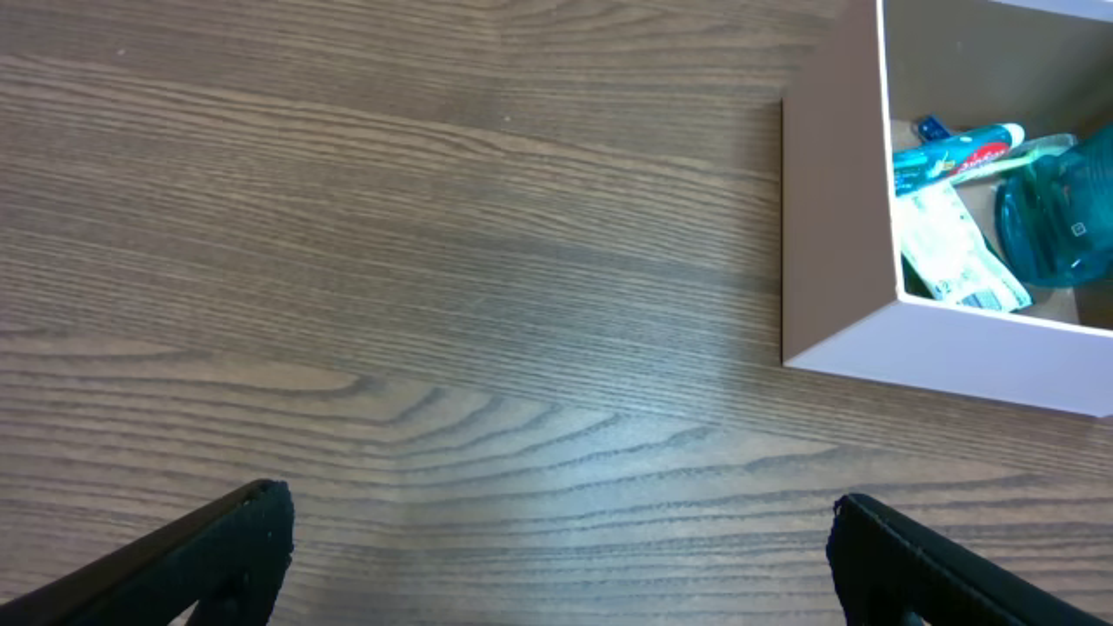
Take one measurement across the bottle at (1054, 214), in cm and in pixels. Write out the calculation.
Actual size ≈ 7.5 cm
Opposite edges: (1054, 157), (1054, 286)
Size in the image = 286 − 157 = 129 px
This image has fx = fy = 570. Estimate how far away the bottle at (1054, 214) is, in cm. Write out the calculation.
Distance from the camera = focal length × actual size ÷ size in the image = 570 × 7.5 ÷ 129 = 33.1 cm
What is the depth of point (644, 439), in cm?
29.1
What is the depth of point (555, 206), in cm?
33.2
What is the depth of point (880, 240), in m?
0.232
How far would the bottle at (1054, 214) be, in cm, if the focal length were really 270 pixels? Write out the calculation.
Distance from the camera = focal length × actual size ÷ size in the image = 270 × 7.5 ÷ 129 = 15.7 cm
